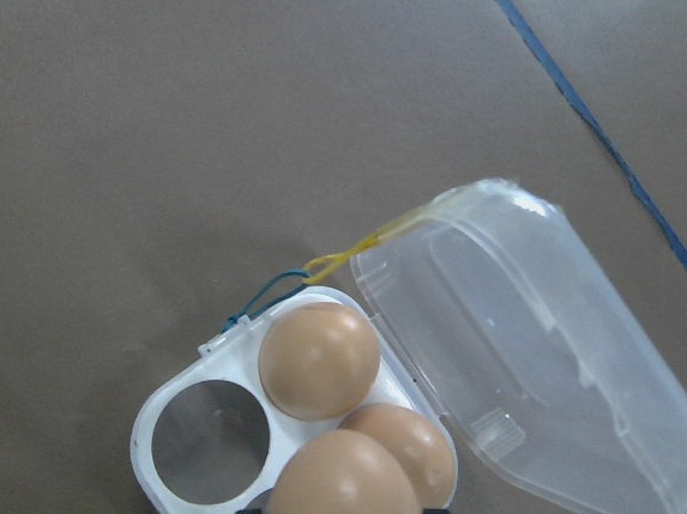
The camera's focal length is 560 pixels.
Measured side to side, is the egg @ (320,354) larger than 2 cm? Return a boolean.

true

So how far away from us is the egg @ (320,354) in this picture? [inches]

about 7.6 in

